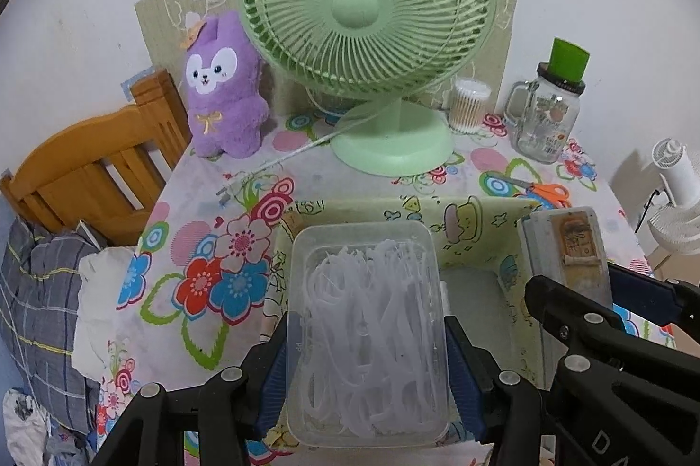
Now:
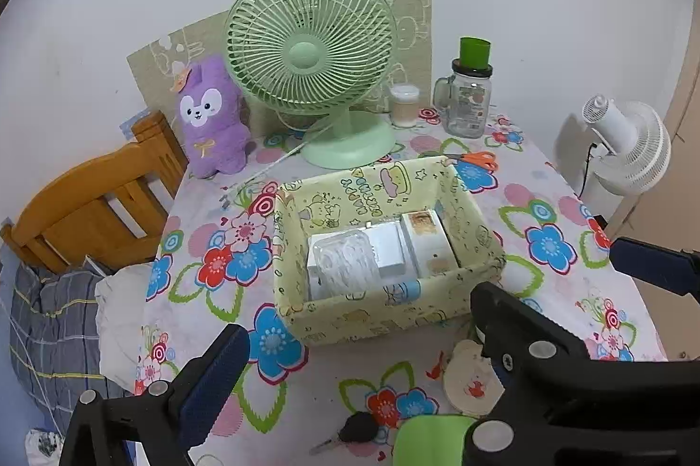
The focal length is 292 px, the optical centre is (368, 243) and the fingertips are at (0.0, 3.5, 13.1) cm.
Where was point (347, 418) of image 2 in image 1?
out of view
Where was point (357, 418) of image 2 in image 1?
out of view
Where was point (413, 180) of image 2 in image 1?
[487, 225]
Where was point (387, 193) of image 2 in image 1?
[446, 237]
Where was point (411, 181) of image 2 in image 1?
[484, 226]
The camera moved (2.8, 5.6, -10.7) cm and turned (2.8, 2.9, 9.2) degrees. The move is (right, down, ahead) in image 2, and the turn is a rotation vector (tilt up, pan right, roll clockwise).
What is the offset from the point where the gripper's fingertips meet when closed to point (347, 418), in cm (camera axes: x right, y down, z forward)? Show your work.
In image 1: out of view, so can't triangulate
Depth ≈ 24.6 cm
Right of the camera ≈ -2.0 cm
Down from the camera ≈ 16.9 cm
From the fingertips = (right, down, depth) - fingertips = (-2.0, 16.9, 24.6) - (0.0, 3.5, 13.1) = (-2.0, 13.4, 11.5) cm
Between the fingers? no
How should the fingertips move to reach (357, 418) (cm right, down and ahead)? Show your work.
In image 1: out of view, so can't triangulate
Depth ≈ 23.9 cm
Right of the camera ≈ -1.0 cm
Down from the camera ≈ 16.5 cm
From the fingertips = (right, down, depth) - fingertips = (-1.0, 16.5, 23.9) - (0.0, 3.5, 13.1) = (-1.0, 13.0, 10.8) cm
Between the fingers? no
